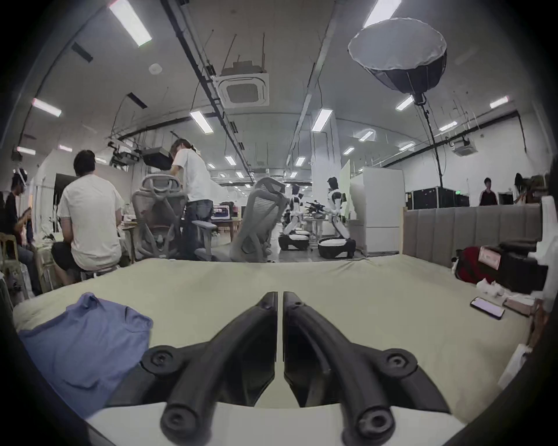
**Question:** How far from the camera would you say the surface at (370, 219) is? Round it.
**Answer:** 2.9 m.

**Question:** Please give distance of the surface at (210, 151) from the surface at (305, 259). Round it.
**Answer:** 6.7 m.

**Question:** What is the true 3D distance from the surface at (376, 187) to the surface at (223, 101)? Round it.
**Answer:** 3.6 m.

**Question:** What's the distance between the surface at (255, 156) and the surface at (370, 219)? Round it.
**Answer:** 6.8 m.

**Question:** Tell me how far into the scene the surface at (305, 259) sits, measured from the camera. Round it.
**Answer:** 2.9 m.

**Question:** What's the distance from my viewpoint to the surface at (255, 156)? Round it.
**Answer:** 8.0 m.

